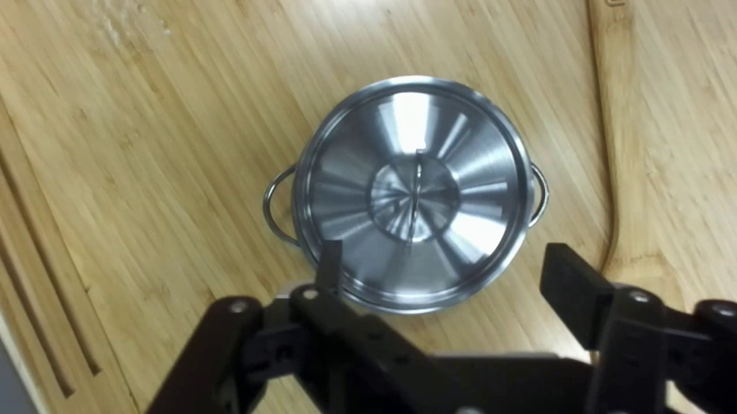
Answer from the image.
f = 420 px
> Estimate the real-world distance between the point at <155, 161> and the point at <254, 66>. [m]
Looks like 0.089 m.
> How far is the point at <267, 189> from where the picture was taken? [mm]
Estimated at 269 mm.
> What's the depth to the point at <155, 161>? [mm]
Approximately 274 mm.
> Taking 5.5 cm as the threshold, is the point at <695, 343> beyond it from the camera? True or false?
True.
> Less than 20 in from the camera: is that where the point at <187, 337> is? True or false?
True.
